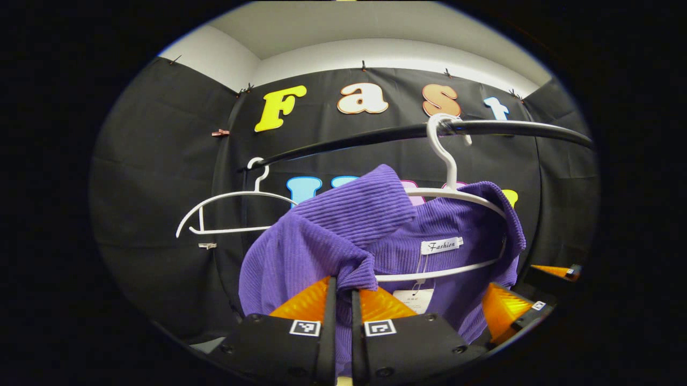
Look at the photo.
Operator: Tell me the distance between the camera and the surface at [403, 84]. Roughly is fine. Use a full sentence.
Robot: Seen from the camera, the surface at [403, 84] lies at a depth of 67 centimetres.
Operator: What's the range from the camera to the surface at [437, 211]? Roughly is fine. Use a full sentence.
Robot: The distance from the camera to the surface at [437, 211] is 18 centimetres.
Operator: From the camera's point of view, how much farther is the surface at [306, 185] than the surface at [311, 262]? Roughly is fine. Use a full sentence.
Robot: In this image, the surface at [306, 185] is behind the surface at [311, 262] by roughly 59 centimetres.
Operator: The surface at [291, 118] or the surface at [400, 319], which one's closer? Use a full sentence.
Robot: The surface at [400, 319] and the surface at [291, 118] differ in depth, and the closer of them is the surface at [400, 319].
Operator: Find the distance between the surface at [248, 220] and the camera. Roughly is fine. Use a full sentence.
Robot: Relative to the camera, the surface at [248, 220] sits at a depth of 76 centimetres.
